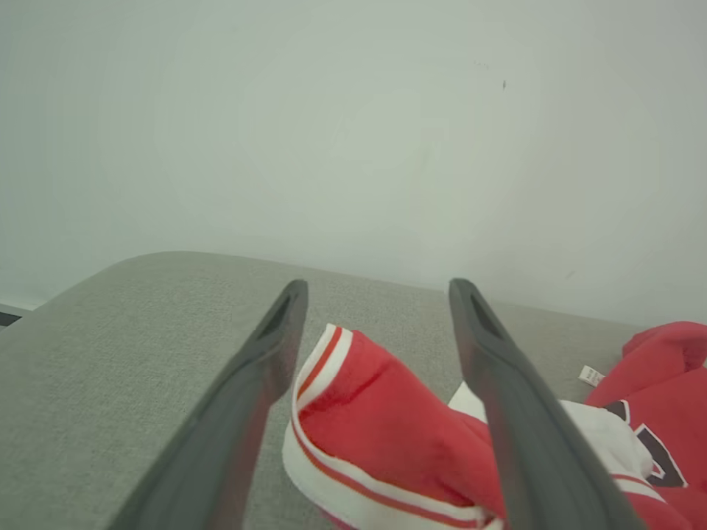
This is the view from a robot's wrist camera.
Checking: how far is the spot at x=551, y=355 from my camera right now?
32.6 centimetres
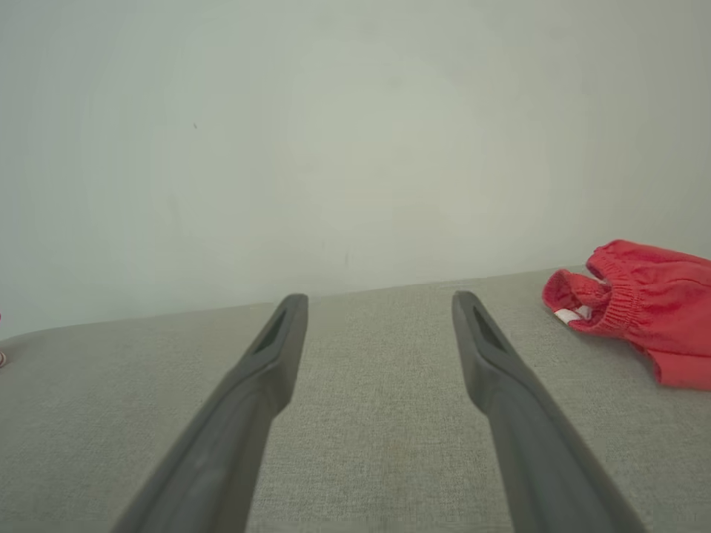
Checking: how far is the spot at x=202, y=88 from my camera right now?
59.0 centimetres
